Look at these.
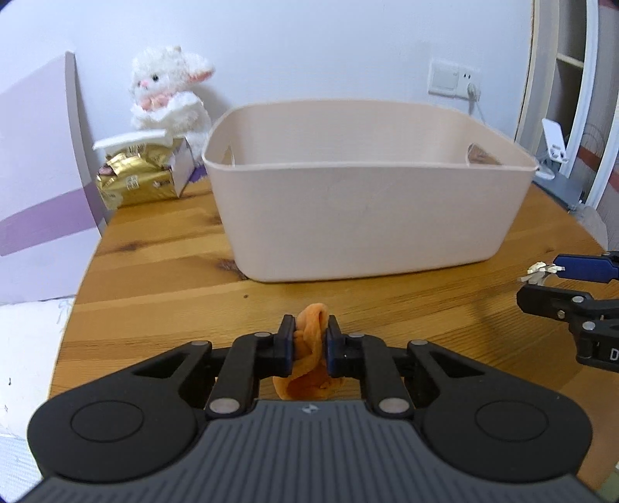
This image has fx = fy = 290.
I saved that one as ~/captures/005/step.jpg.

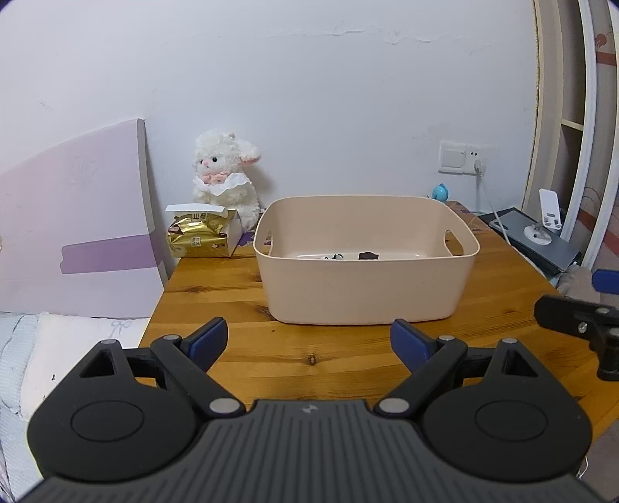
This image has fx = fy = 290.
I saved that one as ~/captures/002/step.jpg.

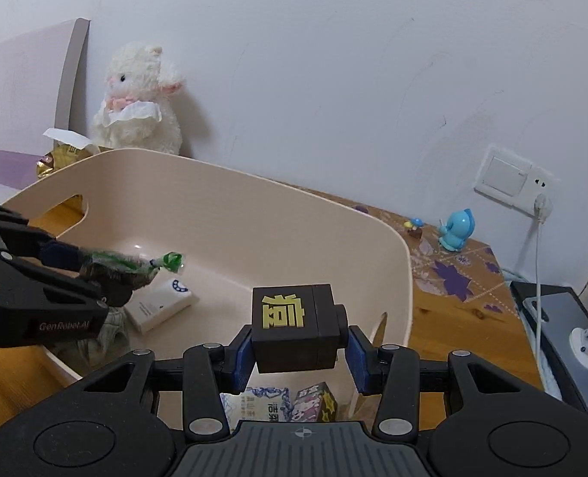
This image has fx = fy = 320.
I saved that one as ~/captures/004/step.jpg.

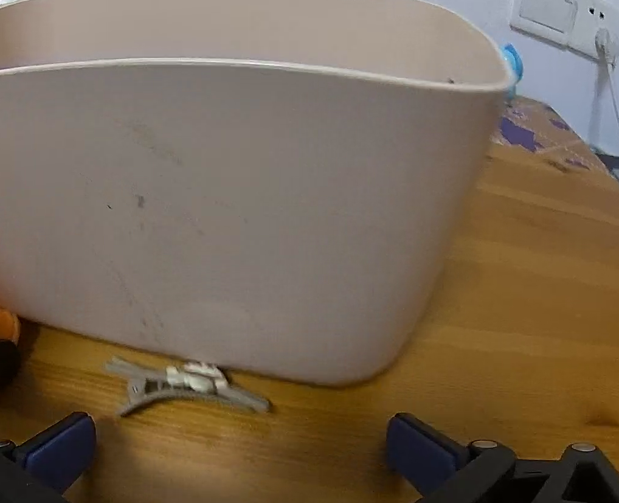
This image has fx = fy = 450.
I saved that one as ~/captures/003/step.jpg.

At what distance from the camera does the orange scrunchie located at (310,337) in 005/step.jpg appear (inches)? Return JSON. {"result_in": 4.9}
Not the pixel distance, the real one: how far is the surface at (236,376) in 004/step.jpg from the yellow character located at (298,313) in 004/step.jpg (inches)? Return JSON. {"result_in": 1.8}
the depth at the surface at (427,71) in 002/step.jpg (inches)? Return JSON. {"result_in": 24.1}
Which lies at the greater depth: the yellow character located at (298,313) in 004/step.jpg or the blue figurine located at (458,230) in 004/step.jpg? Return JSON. {"result": "blue figurine"}
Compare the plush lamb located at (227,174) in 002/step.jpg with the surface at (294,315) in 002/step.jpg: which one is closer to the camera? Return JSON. {"result": "surface at (294,315) in 002/step.jpg"}
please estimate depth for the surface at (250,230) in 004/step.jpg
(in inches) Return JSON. {"result_in": 11.6}
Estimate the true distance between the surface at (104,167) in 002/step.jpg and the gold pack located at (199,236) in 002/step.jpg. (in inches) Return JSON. {"result_in": 14.6}
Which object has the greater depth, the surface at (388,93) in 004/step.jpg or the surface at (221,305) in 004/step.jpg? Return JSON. {"result": "surface at (388,93) in 004/step.jpg"}
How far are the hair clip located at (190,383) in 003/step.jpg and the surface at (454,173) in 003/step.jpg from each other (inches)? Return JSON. {"result_in": 4.5}
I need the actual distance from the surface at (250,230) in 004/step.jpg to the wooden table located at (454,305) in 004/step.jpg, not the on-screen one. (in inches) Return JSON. {"result_in": 10.6}
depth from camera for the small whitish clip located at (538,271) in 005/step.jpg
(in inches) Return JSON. {"result_in": 6.3}
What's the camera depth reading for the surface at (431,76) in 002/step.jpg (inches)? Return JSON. {"result_in": 24.3}
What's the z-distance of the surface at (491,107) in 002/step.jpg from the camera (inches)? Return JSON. {"result_in": 26.1}
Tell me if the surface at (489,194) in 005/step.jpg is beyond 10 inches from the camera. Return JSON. {"result": false}
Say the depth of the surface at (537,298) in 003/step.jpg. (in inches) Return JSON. {"result_in": 9.0}
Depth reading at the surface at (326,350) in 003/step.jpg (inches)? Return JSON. {"result_in": 5.7}
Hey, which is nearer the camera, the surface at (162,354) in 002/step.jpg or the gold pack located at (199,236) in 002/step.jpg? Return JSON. {"result": "surface at (162,354) in 002/step.jpg"}
